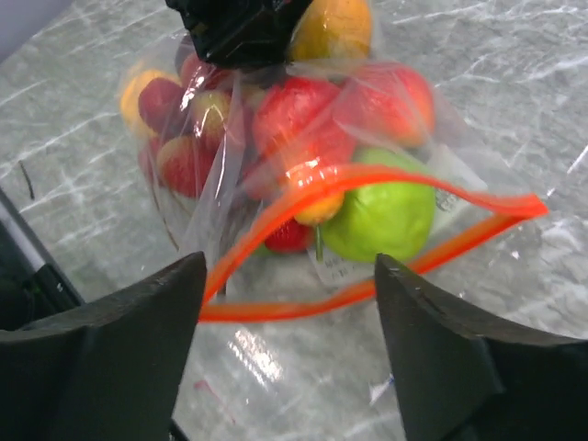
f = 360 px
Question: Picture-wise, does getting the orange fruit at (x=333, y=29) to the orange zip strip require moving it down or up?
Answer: down

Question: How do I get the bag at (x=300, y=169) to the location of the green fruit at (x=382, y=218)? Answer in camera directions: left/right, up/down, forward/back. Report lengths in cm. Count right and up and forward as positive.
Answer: 4.6, -2.4, 2.6

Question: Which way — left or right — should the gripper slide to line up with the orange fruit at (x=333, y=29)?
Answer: right

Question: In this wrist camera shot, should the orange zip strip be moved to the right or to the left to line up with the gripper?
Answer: left

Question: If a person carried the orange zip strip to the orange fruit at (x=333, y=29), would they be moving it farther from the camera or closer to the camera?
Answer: farther

